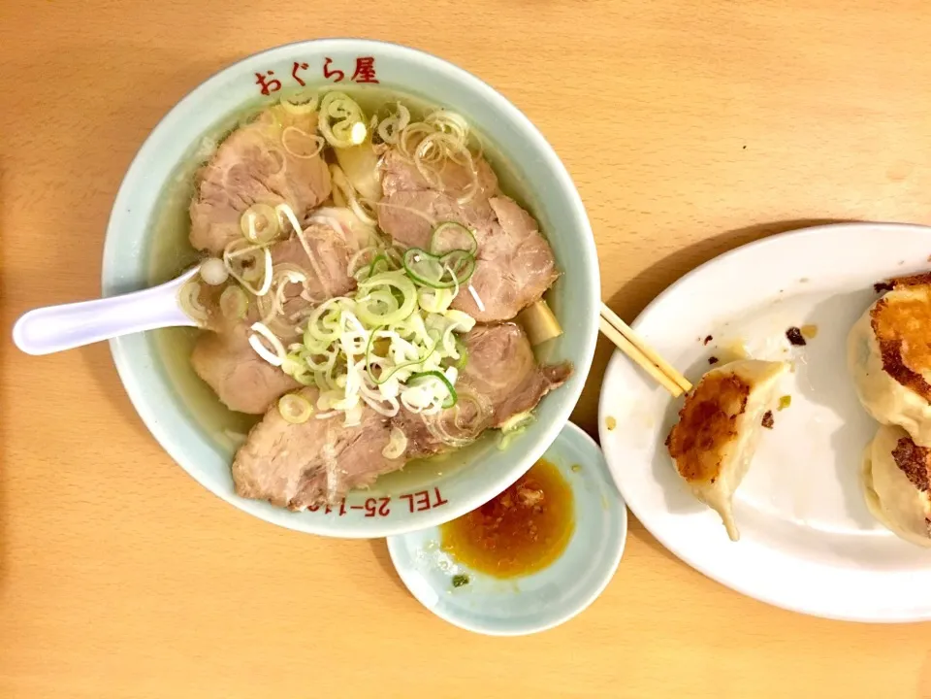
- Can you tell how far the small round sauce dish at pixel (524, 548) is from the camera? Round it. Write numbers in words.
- forty-eight centimetres
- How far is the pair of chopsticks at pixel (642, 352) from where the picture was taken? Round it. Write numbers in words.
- forty-three centimetres
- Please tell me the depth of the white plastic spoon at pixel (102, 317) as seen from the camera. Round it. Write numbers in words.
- thirty-seven centimetres
